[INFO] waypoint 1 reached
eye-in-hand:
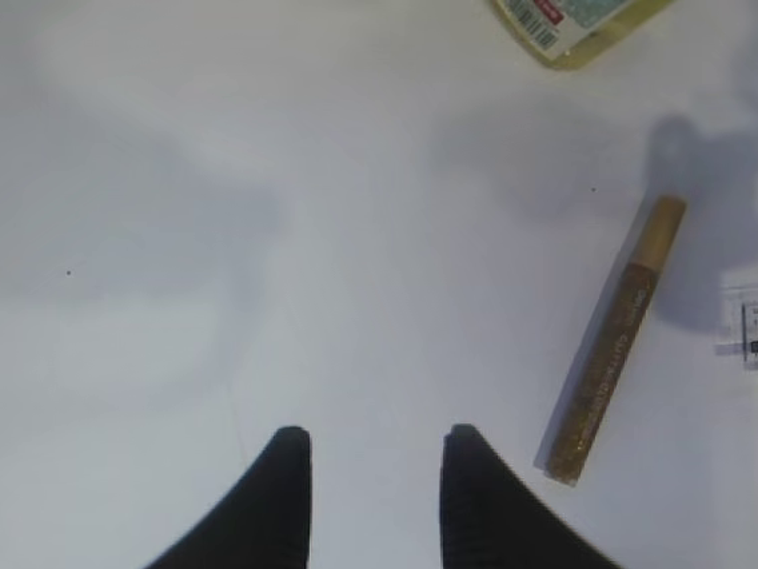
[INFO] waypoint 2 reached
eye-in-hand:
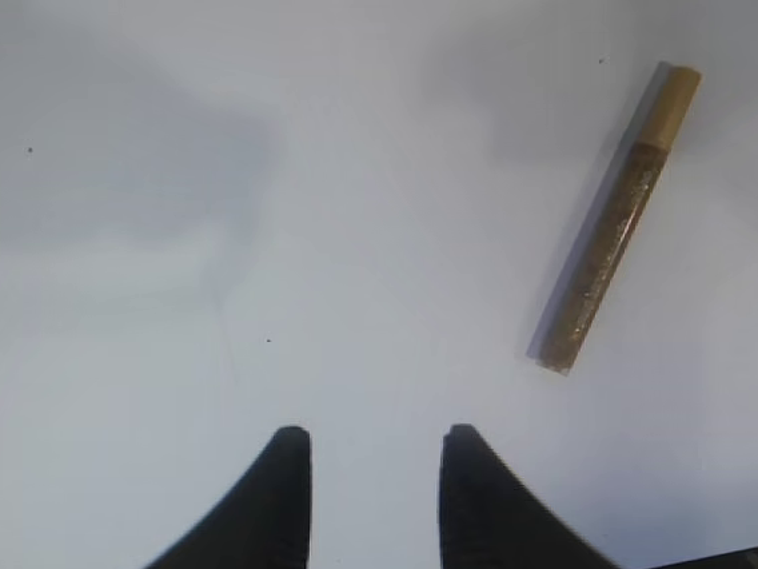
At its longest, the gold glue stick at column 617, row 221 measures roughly 13.0 cm.
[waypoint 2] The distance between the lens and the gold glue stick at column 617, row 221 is 26.6 cm.
